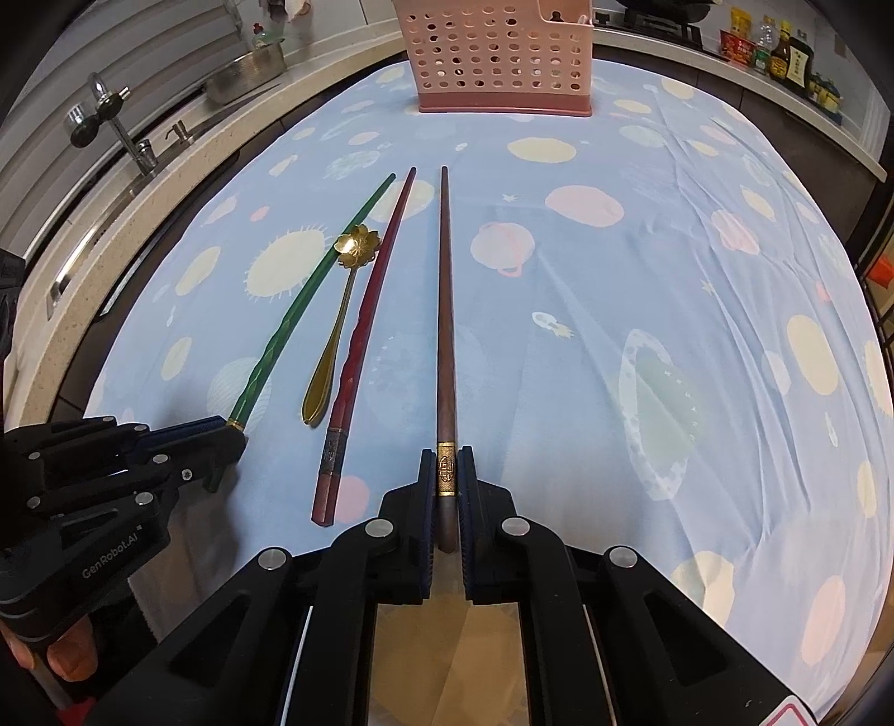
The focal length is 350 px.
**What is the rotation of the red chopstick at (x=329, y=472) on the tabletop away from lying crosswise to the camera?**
80 degrees

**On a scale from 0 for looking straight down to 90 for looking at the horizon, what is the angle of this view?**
30 degrees

